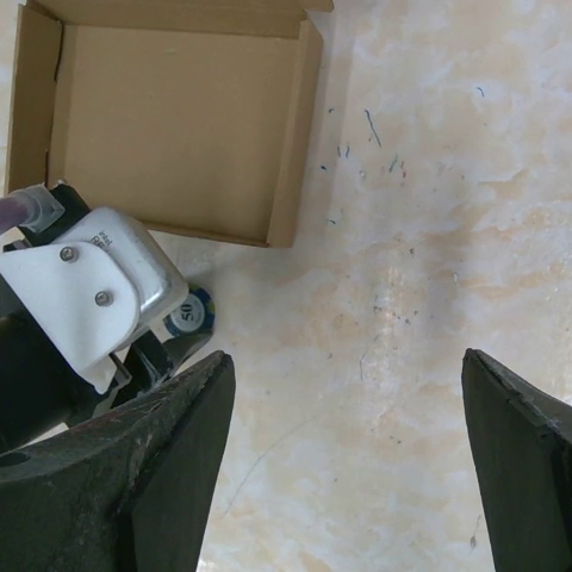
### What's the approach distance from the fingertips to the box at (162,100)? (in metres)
0.240 m in the pointing direction.

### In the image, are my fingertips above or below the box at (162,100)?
In the image, the fingertips are below the box at (162,100).

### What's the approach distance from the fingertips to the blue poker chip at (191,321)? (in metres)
0.129 m in the pointing direction.

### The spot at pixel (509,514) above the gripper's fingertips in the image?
No.

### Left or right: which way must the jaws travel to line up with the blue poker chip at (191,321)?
Left, as far as I can tell.

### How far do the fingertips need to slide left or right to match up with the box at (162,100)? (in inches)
Around 5.1 in to the left.

